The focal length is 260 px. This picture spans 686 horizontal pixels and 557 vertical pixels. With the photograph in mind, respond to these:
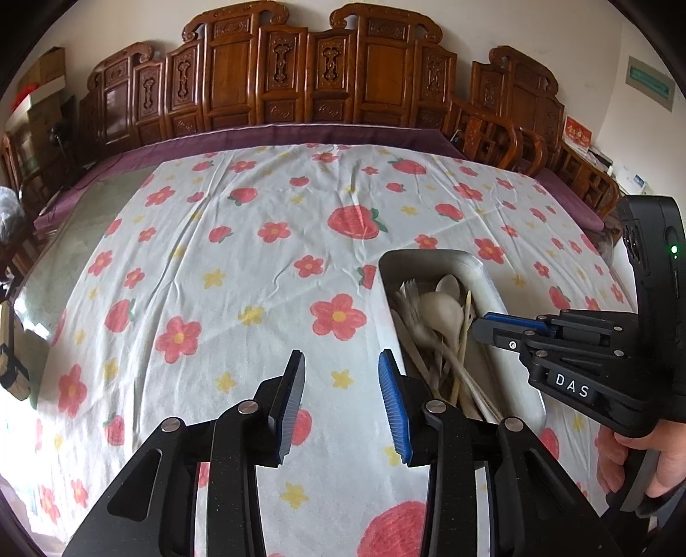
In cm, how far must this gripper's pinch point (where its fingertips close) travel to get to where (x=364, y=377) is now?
11.0

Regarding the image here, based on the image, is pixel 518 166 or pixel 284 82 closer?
pixel 518 166

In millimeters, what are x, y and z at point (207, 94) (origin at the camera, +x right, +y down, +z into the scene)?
(-626, -912, 844)

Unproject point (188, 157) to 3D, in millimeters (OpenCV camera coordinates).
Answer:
(-377, -330, 505)

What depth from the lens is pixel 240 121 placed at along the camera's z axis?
96.3cm

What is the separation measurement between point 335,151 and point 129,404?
22.63 inches

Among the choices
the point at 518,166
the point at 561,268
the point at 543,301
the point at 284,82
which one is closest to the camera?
the point at 543,301

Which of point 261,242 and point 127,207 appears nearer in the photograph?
point 261,242

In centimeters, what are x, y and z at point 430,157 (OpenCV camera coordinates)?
(21.2, -32.6, 55.6)

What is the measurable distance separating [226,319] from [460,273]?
262mm

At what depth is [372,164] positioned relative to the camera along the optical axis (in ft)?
1.610

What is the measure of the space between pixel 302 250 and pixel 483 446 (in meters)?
0.293

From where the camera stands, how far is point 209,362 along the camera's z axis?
22.4 centimetres

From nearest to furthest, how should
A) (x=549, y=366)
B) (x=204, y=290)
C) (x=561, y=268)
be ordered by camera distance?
(x=549, y=366)
(x=204, y=290)
(x=561, y=268)

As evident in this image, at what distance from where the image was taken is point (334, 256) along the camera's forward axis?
32.0cm

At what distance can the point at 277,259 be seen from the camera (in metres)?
0.311

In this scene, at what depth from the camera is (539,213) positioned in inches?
18.50

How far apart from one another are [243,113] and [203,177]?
31.09 inches

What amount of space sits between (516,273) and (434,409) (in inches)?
13.78

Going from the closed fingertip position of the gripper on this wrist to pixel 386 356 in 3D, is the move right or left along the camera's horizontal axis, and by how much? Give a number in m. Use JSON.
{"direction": "right", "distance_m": 0.020}

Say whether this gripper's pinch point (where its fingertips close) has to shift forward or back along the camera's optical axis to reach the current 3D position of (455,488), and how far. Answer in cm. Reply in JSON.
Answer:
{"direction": "back", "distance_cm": 8.4}

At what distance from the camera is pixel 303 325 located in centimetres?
25.8

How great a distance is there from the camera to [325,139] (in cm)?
84.6

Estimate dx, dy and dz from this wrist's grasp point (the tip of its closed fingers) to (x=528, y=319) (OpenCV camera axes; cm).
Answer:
(13.1, -1.5, 2.1)

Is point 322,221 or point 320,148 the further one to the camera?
point 320,148

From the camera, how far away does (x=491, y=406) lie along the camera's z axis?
20.5 centimetres

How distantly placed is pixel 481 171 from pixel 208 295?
2.168ft
